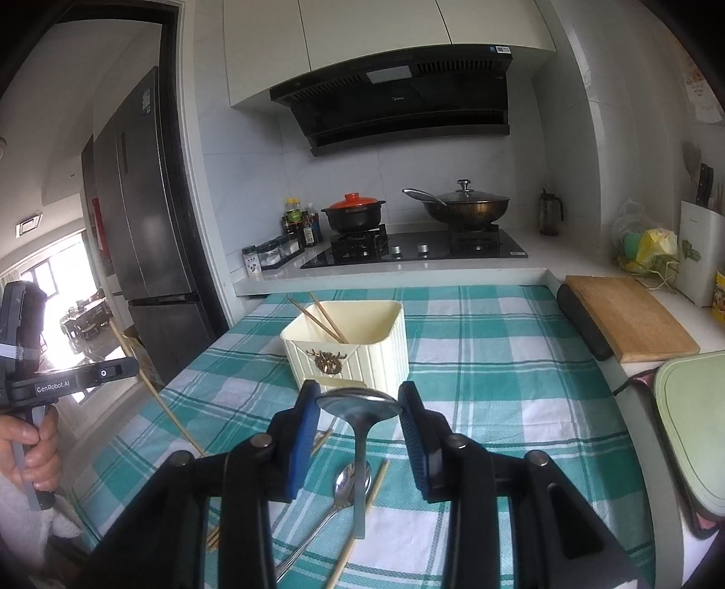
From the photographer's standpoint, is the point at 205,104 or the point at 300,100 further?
the point at 300,100

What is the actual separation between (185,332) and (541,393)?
1.341 meters

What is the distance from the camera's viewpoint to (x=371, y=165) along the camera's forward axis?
117.1 cm

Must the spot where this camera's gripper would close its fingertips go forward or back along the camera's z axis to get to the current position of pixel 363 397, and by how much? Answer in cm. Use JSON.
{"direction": "back", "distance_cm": 2.0}

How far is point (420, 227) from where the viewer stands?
48.40 inches

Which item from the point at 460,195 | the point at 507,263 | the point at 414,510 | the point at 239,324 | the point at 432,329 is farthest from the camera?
the point at 460,195

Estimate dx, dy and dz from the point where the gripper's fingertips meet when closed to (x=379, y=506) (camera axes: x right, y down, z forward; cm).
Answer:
(2.3, 17.8, 12.6)

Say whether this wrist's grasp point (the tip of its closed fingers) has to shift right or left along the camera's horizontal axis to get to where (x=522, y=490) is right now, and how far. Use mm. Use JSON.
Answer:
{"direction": "right", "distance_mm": 47}

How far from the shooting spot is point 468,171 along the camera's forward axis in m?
1.051

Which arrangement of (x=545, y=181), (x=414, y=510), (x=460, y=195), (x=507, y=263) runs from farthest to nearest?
(x=545, y=181) → (x=460, y=195) → (x=507, y=263) → (x=414, y=510)

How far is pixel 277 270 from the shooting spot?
1.011 m

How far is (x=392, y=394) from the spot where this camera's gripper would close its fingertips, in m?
0.262

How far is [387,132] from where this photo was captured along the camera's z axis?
100.4cm

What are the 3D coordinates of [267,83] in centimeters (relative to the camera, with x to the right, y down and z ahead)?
(-34.6, -87.9, 75.1)

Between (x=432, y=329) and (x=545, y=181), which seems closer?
(x=432, y=329)

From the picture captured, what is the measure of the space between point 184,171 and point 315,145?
61.8 cm

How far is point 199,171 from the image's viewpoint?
75.3 centimetres

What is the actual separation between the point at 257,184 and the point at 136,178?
1.945 ft

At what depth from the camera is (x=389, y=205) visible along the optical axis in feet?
4.049

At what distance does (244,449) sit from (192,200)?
0.977 m

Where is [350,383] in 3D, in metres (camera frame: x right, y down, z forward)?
(-0.010, 0.094, 0.371)

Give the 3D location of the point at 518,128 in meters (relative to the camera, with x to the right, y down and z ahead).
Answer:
(0.710, -0.816, 0.876)

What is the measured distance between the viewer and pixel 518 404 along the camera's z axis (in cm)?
34.0

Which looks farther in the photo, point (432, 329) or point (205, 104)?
point (205, 104)

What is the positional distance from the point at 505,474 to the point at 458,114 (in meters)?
1.213

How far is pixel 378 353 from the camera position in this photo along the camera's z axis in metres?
0.336

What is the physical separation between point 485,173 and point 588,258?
62.1 centimetres
